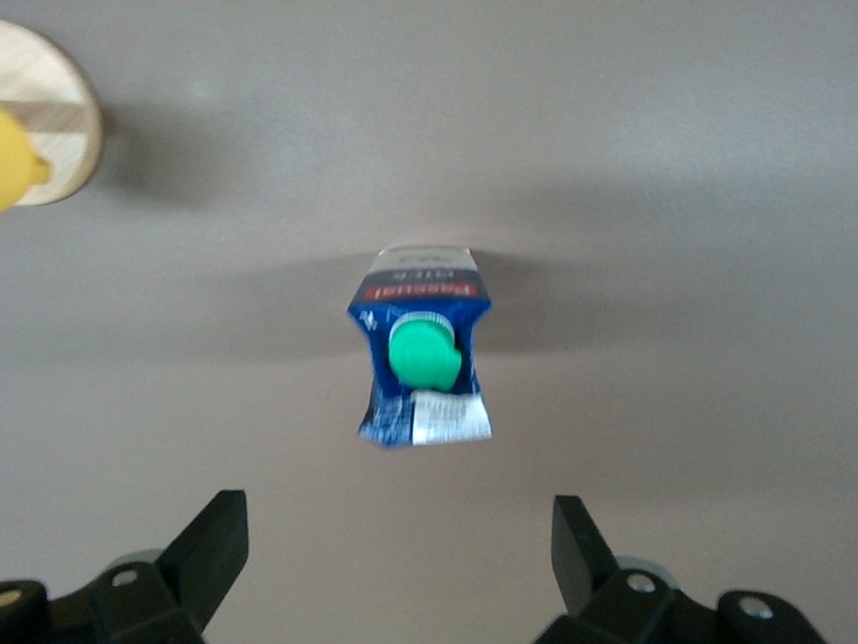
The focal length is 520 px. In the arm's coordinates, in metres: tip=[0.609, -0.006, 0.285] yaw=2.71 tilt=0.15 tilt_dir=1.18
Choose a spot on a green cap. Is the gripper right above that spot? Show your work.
Green cap: at (424, 356)
Spot straight below the gripper: (410, 413)
Error right in the image ≈ 0.007 m
Error up in the image ≈ 0.031 m
Image right, in the arm's axes = (cos(yaw), sin(yaw)) = (cos(2.71), sin(2.71)) = (-0.908, 0.418)
Image up, in the arm's axes = (-sin(yaw), cos(yaw)) = (-0.418, -0.908)
Move = error right × image right + error up × image up = 0.007 × (-0.908, 0.418) + 0.031 × (-0.418, -0.908) = (-0.019, -0.025) m
Target = tip + move = (0.609, -0.006) + (-0.019, -0.025) = (0.590, -0.031) m
Length of the move = √((-0.019)² + (-0.025)²) = 0.031 m
Lined up (within 0.02 m)? 0.031 ≥ 0.02, so no
